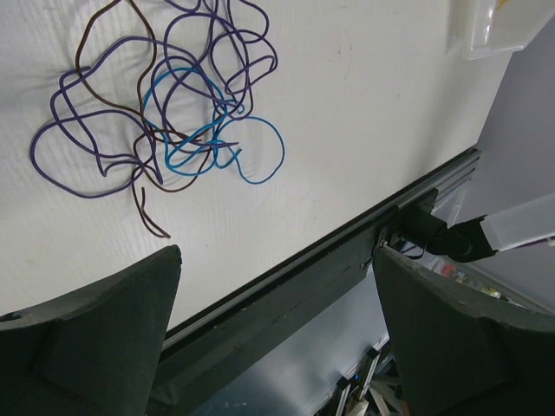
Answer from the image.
Is the black base bar at pixel 329,269 less than 50 cm from the gripper's fingertips? Answer yes or no.
=> yes
